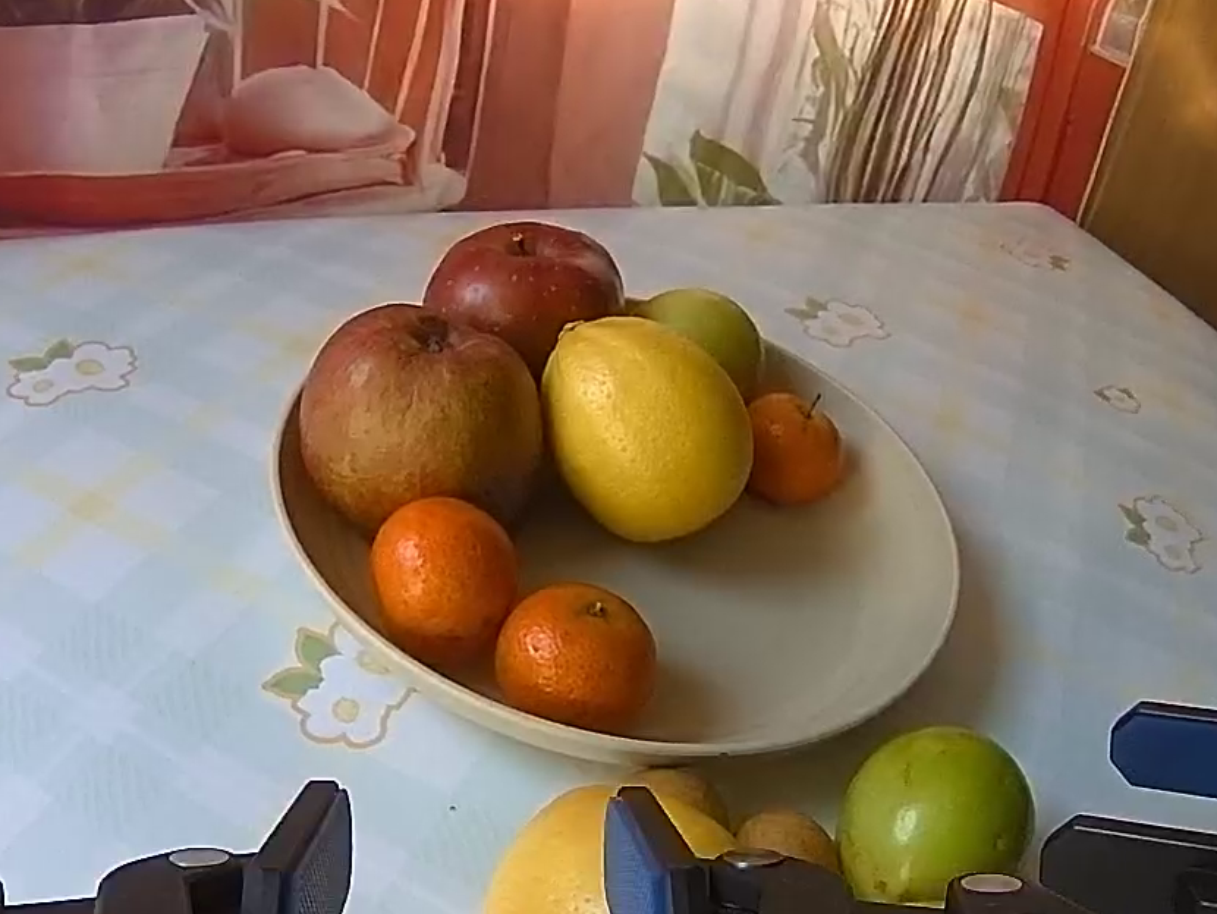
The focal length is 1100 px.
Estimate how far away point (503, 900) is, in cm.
18.6
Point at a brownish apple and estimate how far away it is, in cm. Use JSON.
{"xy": [415, 408], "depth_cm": 26.7}
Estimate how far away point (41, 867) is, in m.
0.220
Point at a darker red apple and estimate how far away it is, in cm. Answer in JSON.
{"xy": [521, 282], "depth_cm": 30.6}
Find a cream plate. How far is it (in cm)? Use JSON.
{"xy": [789, 625], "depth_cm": 29.4}
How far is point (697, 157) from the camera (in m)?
0.629
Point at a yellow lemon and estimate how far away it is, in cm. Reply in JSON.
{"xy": [651, 434], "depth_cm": 27.6}
